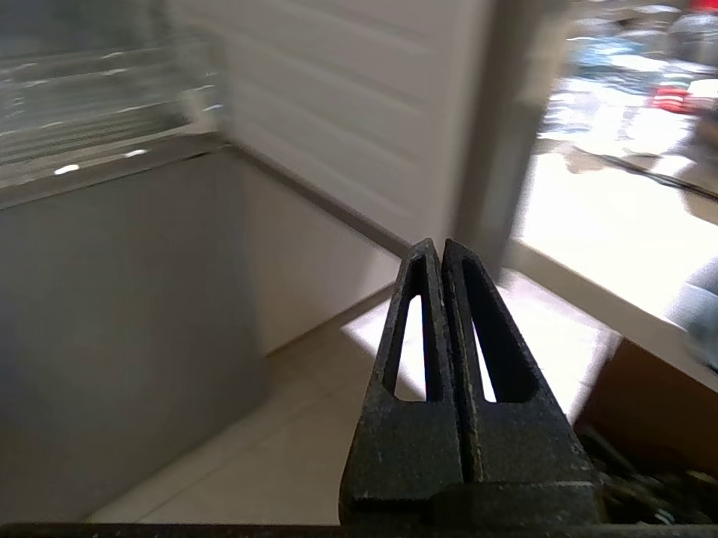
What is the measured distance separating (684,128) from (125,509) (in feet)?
4.21

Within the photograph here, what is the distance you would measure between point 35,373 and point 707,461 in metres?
1.27

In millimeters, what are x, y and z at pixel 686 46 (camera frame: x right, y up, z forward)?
(419, 285, 576)

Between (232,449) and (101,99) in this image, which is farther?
(232,449)

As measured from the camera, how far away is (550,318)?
1.60 meters

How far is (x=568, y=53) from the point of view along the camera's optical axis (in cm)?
33.6

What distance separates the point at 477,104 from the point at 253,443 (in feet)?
3.54

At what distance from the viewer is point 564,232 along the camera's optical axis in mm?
523

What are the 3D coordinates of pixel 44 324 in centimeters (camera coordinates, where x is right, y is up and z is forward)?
(-48.2, -8.6, 77.8)

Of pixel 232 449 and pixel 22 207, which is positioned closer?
pixel 22 207

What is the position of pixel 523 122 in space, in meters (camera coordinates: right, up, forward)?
(0.131, 0.116, 0.372)

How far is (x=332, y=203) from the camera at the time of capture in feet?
1.94

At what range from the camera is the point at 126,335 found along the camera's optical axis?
2.884ft

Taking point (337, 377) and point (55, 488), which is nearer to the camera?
point (55, 488)

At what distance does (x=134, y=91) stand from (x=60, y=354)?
0.44 m

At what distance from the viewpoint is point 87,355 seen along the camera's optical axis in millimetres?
852

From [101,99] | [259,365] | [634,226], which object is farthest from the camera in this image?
[259,365]

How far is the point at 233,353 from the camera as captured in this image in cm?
107.1

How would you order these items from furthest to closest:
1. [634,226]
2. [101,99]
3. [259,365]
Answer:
[259,365] > [101,99] > [634,226]

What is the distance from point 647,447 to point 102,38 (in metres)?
1.28

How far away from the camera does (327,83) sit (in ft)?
1.67

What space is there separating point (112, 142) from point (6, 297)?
0.887 ft

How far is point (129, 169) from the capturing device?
745 millimetres
